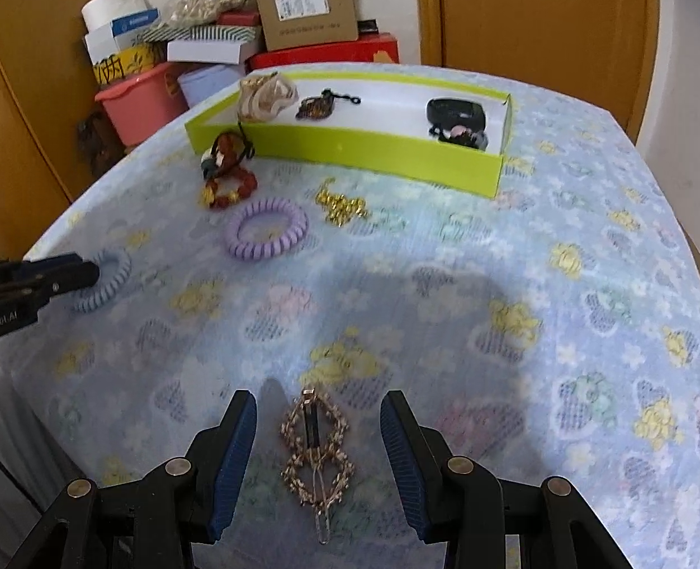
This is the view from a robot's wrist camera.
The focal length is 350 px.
**What distance separates the gold filigree hair clip at [318, 459] from the camera?**
approximately 11.6 centimetres

**What distance separates the point at [336, 236] from the camera?**
approximately 19.7 centimetres

**What distance separates the point at [83, 516] from the camera?**
approximately 4.3 centimetres

**What distance separates the point at [330, 561] from the camera?**
approximately 9.0 centimetres

**What distance separates the point at [253, 109] from the camera?**
approximately 30.2 centimetres

**What distance separates the point at [143, 217] from the camera?**
approximately 23.7 centimetres

**Work out how far the point at [392, 150] is from the camera's viewpoint.**
approximately 21.9 centimetres

